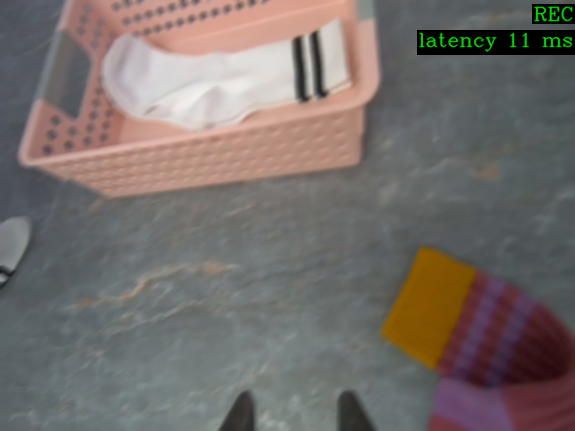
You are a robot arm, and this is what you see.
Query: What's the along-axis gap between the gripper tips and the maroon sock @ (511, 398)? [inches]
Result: 2.0 inches
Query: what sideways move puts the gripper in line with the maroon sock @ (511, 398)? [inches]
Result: Right by 4.7 inches
